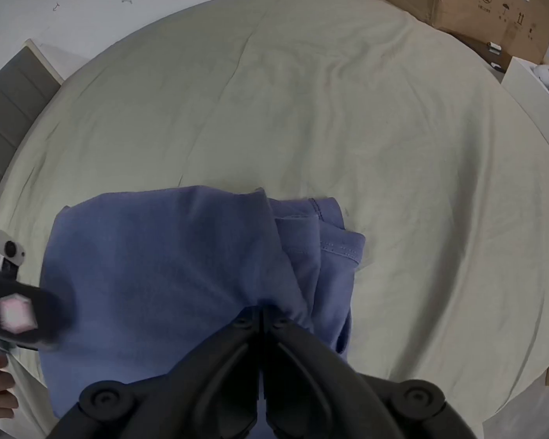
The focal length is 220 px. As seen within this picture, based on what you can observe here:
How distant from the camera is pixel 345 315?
120 mm

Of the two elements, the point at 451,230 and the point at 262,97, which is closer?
the point at 451,230

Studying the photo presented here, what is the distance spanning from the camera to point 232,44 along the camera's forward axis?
0.939ft

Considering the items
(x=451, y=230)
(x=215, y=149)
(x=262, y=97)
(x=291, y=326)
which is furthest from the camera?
(x=262, y=97)

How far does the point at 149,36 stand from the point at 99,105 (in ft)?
1.283

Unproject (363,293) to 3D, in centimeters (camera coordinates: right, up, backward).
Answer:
(5.6, -4.6, -12.7)

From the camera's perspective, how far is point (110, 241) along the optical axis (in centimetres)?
15.1

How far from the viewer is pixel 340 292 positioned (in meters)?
0.123

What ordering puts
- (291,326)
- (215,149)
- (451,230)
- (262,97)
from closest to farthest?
1. (291,326)
2. (451,230)
3. (215,149)
4. (262,97)

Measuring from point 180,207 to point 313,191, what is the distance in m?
0.097

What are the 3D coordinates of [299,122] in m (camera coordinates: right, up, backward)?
(0.023, 0.088, -0.188)

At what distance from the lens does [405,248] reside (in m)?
0.134

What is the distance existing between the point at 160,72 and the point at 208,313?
0.380 metres

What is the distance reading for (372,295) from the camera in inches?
4.96

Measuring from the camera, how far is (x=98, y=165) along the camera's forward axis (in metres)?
0.217

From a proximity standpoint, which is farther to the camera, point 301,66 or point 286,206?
point 301,66

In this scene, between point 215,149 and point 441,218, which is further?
point 215,149

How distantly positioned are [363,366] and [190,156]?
21.5 cm

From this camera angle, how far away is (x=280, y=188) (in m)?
0.164

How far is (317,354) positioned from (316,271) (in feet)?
0.201

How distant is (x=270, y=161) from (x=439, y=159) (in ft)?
0.486

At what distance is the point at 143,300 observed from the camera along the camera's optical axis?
141 mm

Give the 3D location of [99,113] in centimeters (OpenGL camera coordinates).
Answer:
(-30.8, 19.1, -28.2)
